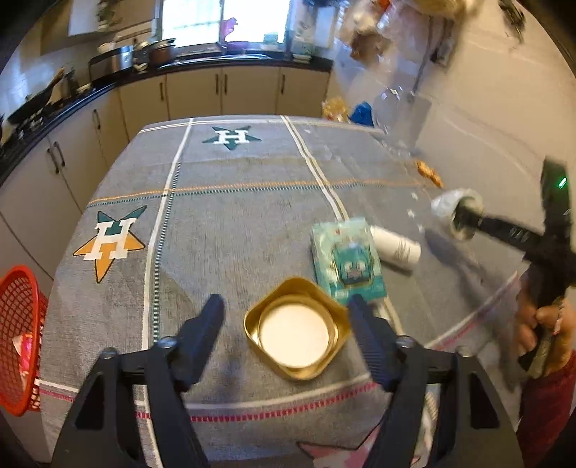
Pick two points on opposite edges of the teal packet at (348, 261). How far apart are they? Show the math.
Real size ~ 5.7 cm
Edges: (314, 267), (378, 256)
Size in pixels = sqrt((378 - 314)**2 + (267 - 256)**2) = 65 px
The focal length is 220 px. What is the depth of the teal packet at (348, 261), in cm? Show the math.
Distance = focal length * real size / size in pixels = 220 * 5.7 / 65 = 19.3 cm
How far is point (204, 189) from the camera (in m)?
0.26
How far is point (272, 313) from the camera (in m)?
0.16
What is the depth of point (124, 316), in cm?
14.3
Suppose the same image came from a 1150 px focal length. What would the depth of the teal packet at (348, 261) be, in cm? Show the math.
Distance = focal length * real size / size in pixels = 1150 * 5.7 / 65 = 100.8 cm
